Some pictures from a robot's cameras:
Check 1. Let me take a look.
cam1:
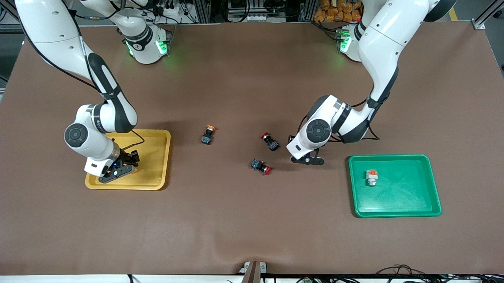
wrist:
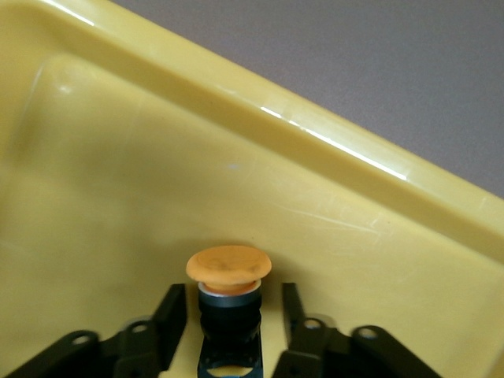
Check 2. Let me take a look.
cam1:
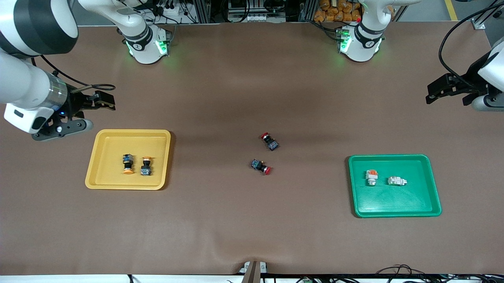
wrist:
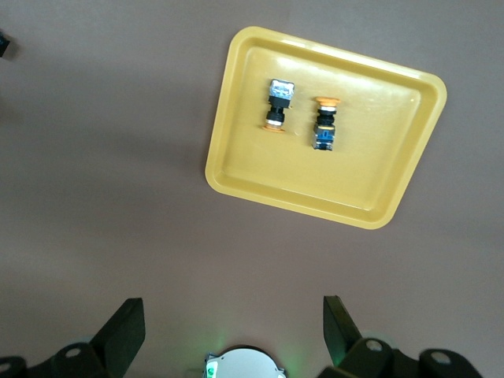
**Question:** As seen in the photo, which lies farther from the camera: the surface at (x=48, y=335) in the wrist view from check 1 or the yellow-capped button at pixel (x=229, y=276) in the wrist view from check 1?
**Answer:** The surface at (x=48, y=335) in the wrist view from check 1, it's more distant.

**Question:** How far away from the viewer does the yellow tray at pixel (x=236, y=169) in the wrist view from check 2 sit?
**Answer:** The depth is 53.7 centimeters.

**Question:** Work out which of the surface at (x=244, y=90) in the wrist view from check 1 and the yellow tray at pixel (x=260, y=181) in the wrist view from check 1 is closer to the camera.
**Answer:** The surface at (x=244, y=90) in the wrist view from check 1 is the nearer one.

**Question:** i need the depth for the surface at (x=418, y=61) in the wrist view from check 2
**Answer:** The camera is 45.8 centimeters from the surface at (x=418, y=61) in the wrist view from check 2.

